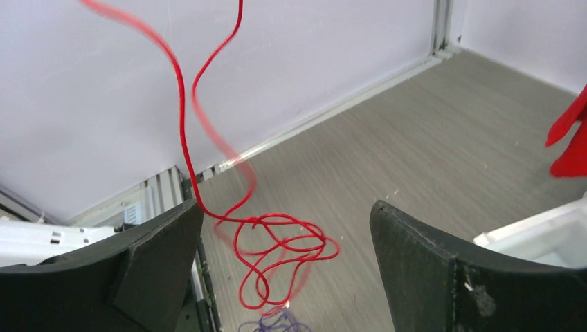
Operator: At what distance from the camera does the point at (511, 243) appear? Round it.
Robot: 0.32 m
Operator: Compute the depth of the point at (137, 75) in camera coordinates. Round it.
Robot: 0.55 m
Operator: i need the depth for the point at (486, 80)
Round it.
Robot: 0.60 m
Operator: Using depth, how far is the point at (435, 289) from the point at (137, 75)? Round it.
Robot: 0.60 m
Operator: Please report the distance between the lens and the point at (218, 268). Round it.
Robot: 0.49 m
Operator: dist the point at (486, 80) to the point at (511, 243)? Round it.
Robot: 0.42 m
